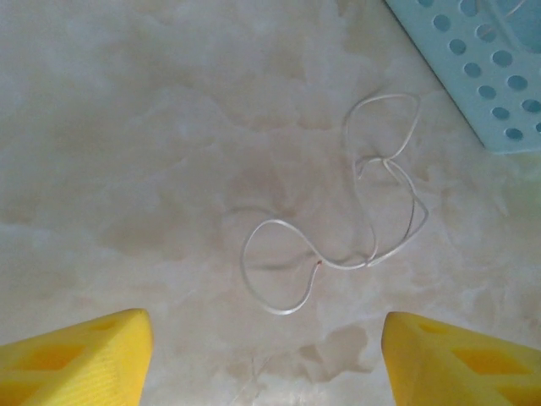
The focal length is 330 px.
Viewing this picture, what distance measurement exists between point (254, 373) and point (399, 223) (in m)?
0.108

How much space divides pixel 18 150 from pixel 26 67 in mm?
32

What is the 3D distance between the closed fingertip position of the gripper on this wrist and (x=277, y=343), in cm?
7.2

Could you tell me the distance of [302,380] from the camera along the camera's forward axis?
6.38 inches

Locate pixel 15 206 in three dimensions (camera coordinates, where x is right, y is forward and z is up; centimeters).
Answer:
(-9.3, 12.2, 0.0)

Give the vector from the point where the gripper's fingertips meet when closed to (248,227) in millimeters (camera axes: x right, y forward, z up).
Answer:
(-8, 60, 24)

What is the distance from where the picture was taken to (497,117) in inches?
7.11

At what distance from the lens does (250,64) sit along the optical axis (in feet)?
0.507

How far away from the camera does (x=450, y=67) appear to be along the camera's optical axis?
179 mm

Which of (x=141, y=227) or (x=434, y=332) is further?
(x=141, y=227)

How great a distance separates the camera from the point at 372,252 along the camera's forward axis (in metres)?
0.177

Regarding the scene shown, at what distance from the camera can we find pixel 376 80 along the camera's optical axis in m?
0.179

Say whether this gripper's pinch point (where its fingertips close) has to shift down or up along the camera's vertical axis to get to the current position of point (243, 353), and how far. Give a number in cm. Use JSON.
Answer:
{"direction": "down", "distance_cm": 3.4}

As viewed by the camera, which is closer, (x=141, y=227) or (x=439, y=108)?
(x=141, y=227)

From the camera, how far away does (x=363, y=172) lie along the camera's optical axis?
0.175 meters

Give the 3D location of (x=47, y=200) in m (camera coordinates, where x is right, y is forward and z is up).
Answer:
(-0.083, 0.126, 0.002)

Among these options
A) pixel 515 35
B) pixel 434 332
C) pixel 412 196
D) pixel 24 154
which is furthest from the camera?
pixel 412 196

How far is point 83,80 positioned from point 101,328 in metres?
0.100

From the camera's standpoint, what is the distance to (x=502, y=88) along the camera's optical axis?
0.545ft

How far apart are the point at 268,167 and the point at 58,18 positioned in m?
0.103

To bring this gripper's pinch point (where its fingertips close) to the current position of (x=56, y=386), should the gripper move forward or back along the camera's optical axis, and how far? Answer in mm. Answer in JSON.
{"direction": "back", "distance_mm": 38}

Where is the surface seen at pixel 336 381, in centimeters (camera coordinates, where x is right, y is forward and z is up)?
(3.6, 16.8, -9.0)

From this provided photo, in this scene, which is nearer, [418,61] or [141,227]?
[141,227]

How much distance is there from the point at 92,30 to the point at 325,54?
0.350ft

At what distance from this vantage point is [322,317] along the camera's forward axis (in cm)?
16.6

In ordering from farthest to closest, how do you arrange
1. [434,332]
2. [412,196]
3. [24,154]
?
[412,196]
[24,154]
[434,332]

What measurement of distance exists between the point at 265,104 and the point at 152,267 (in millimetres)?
89
